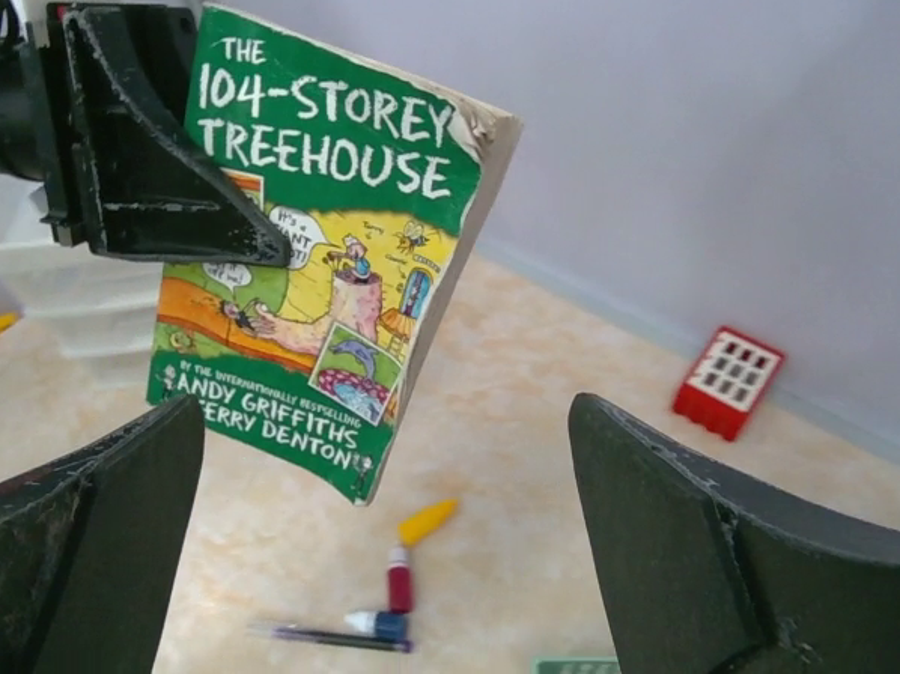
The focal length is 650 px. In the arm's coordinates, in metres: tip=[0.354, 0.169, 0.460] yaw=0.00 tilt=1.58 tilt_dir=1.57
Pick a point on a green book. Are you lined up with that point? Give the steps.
Green book: pixel (361, 151)
Spot straight below the gripper: below the picture
Offset right in the picture ≈ -0.013 m
Offset up in the picture ≈ 0.127 m
Picture right, in the arm's axes = (cos(yaw), sin(yaw)) = (cos(0.00), sin(0.00)) = (1.000, 0.000)
Picture up, in the arm's axes = (-sin(yaw), cos(yaw)) = (0.000, 1.000)
Move = offset right × picture right + offset up × picture up = -0.013 × (1.000, 0.000) + 0.127 × (0.000, 1.000) = (-0.013, 0.127) m
New position = tip + move = (0.354, 0.169) + (-0.013, 0.127) = (0.341, 0.296) m
Length of the move = √((-0.013)² + 0.127²) = 0.128 m
Lined up (within 0.02 m)? 0.128 ≥ 0.02, so no
